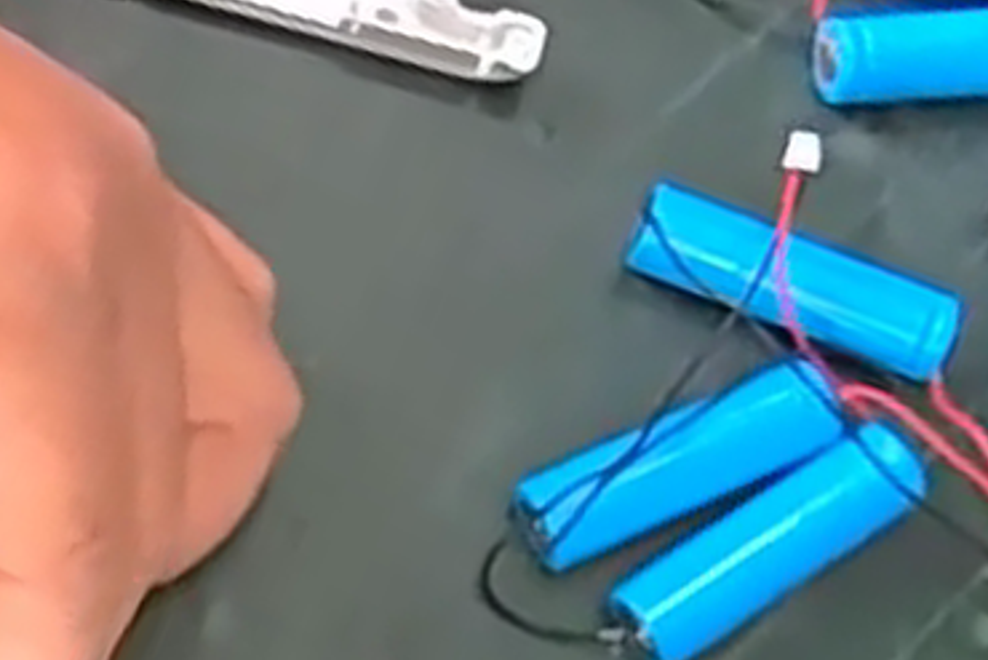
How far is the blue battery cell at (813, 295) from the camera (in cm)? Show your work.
Opposite edges: (636, 222), (952, 349)
Physical size ~ 5.4 cm
Size in the image = sqrt((952 - 636)**2 + (349 - 222)**2) = 341 px
Focal length ~ 1970 px
Distance from the camera = focal length * physical size / size in the image = 1970 * 5.4 / 341 = 31.2 cm
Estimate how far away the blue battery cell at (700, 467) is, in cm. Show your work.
Opposite edges: (527, 534), (832, 394)
Physical size ~ 5.2 cm
Size in the image = sqrt((832 - 527)**2 + (534 - 394)**2) = 336 px
Distance from the camera = focal length * physical size / size in the image = 1970 * 5.2 / 336 = 30.5 cm
